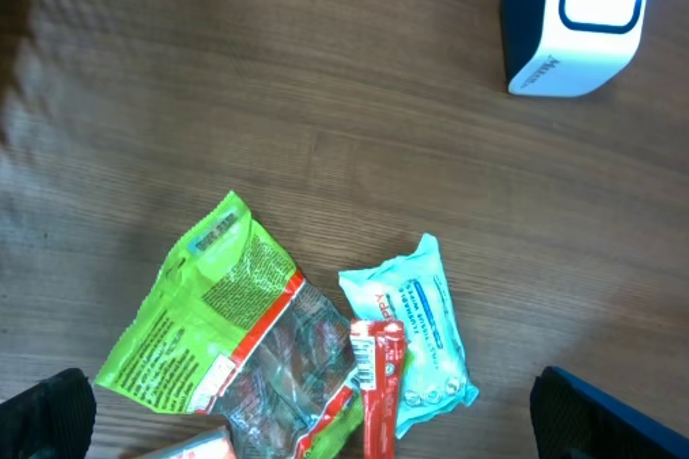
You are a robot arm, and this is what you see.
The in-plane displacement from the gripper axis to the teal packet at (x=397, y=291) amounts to 57 millimeters to the right and 95 millimeters down.
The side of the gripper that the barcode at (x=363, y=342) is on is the right.
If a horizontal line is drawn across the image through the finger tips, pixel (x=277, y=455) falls below it.
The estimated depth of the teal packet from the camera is 304 millimeters.
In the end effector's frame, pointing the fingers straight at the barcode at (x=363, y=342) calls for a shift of 31 millimeters to the right and 111 millimeters down.
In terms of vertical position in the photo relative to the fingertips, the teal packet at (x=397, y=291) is further up.
